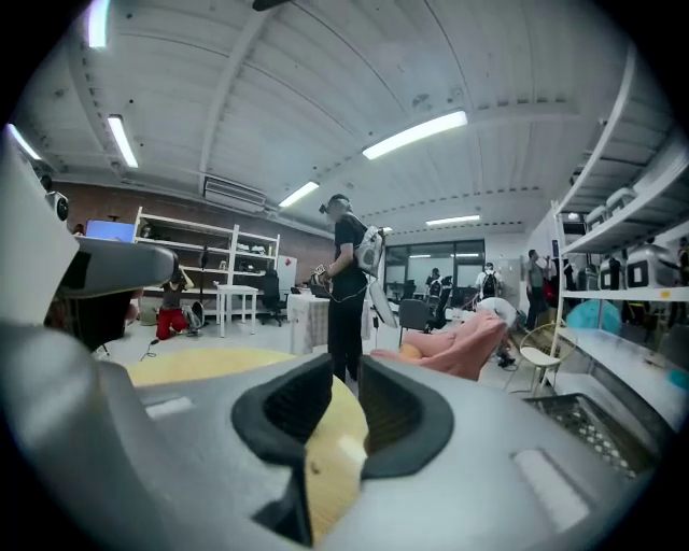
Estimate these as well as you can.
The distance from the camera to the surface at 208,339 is 1.9 meters.
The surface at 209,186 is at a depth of 2.4 meters.
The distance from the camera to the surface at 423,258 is 4.9 meters.
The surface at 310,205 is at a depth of 3.9 meters.
